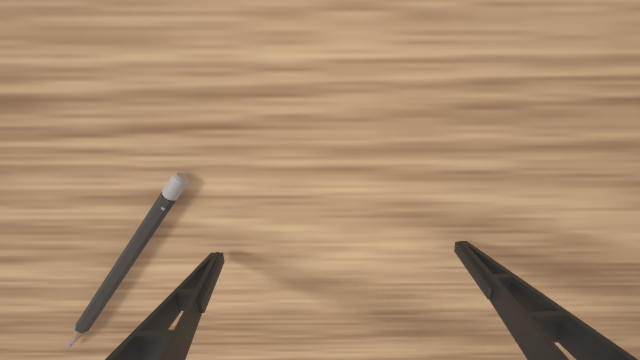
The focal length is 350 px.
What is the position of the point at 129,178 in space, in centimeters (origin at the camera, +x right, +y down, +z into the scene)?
(-8.4, -0.1, 15.6)

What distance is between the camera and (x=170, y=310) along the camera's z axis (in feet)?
0.43

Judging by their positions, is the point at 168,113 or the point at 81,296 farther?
the point at 81,296

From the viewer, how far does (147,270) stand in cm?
17.4

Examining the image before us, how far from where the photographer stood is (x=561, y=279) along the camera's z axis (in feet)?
0.58

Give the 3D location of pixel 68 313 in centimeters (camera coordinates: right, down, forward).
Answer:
(-13.1, 6.9, 18.3)

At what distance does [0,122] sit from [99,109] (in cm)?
4.3

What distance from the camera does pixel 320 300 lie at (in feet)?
0.59

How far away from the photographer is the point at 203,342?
191 mm

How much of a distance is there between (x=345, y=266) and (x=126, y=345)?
9.7 centimetres

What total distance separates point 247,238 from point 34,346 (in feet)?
0.45

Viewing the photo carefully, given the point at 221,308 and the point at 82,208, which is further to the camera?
the point at 221,308

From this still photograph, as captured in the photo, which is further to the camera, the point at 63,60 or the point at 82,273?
the point at 82,273

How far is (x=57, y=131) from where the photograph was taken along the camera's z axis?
0.15 meters

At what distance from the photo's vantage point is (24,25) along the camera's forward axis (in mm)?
133

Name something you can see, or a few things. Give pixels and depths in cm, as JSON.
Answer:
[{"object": "pencil", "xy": [130, 253], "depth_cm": 16.2}]

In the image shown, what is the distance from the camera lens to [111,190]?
0.519 feet

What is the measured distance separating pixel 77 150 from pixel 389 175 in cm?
13.6
